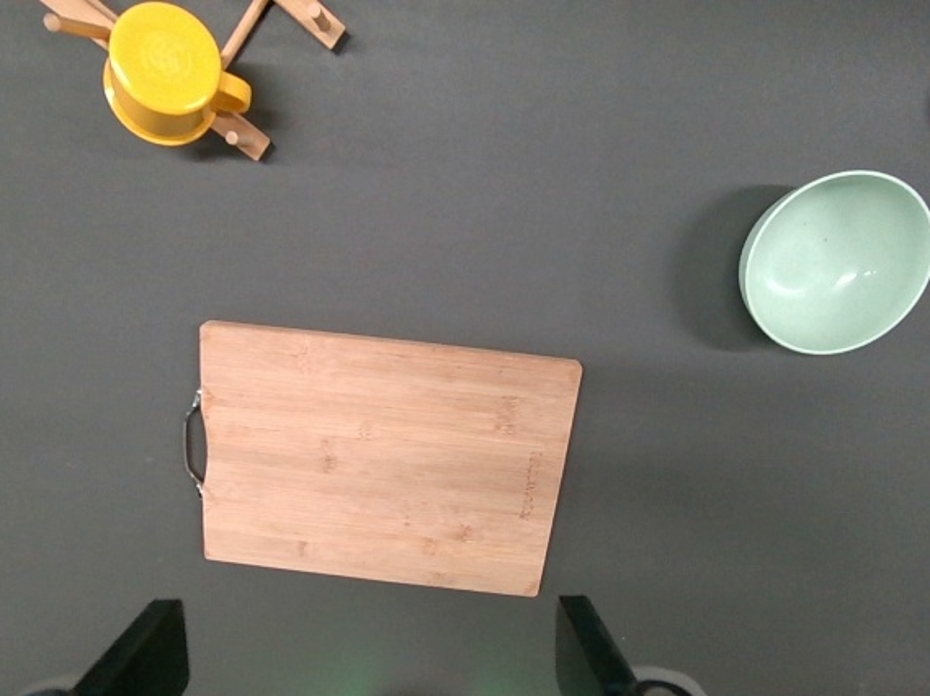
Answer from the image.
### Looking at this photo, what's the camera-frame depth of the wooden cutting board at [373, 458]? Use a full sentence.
The depth of the wooden cutting board at [373, 458] is 576 millimetres.

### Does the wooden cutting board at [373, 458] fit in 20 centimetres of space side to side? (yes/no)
No.

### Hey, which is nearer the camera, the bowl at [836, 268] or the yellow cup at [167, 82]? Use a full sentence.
In the depth comparison of the bowl at [836, 268] and the yellow cup at [167, 82], the closer one is the yellow cup.

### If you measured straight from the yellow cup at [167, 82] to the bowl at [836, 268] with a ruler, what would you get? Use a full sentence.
The yellow cup at [167, 82] and the bowl at [836, 268] sit about 515 millimetres from each other.

